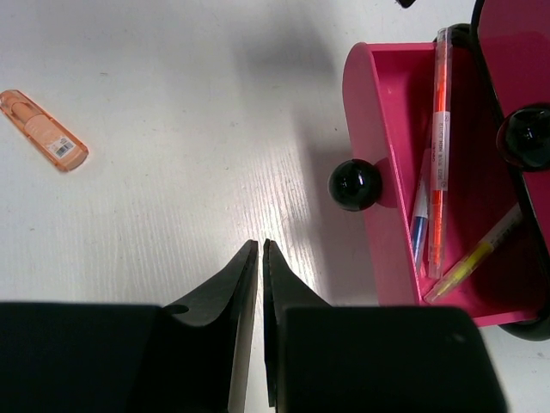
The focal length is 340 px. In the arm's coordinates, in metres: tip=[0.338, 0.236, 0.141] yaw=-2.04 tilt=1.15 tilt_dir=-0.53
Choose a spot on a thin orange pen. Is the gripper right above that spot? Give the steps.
Thin orange pen: pixel (443, 47)
Where the gripper would land: (247, 272)
Error right in the picture ≈ 0.110 m
Error up in the picture ≈ 0.128 m
Picture right, in the arm's axes = (cos(yaw), sin(yaw)) = (cos(-2.04), sin(-2.04)) = (-0.452, -0.892)
Picture up, in the arm's axes = (-sin(yaw), cos(yaw)) = (0.892, -0.452)
Move = error right × picture right + error up × picture up = 0.110 × (-0.452, -0.892) + 0.128 × (0.892, -0.452) = (0.064, -0.156) m
Target = tip + move = (0.338, 0.236) + (0.064, -0.156) = (0.402, 0.080) m
Distance to move = √(0.064² + (-0.156)²) = 0.169 m
Lined up (within 0.02 m)? 0.169 ≥ 0.02, so no
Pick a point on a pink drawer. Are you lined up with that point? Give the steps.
Pink drawer: pixel (388, 77)
Where the gripper would land: (247, 272)
Error right in the picture ≈ 0.085 m
Error up in the picture ≈ 0.122 m
Picture right, in the arm's axes = (cos(yaw), sin(yaw)) = (cos(-2.04), sin(-2.04)) = (-0.452, -0.892)
Picture up, in the arm's axes = (-sin(yaw), cos(yaw)) = (0.892, -0.452)
Move = error right × picture right + error up × picture up = 0.085 × (-0.452, -0.892) + 0.122 × (0.892, -0.452) = (0.070, -0.131) m
Target = tip + move = (0.338, 0.236) + (0.070, -0.131) = (0.408, 0.105) m
Distance to move = √(0.070² + (-0.131)²) = 0.149 m
Lined up (within 0.02 m)? 0.149 ≥ 0.02, so no
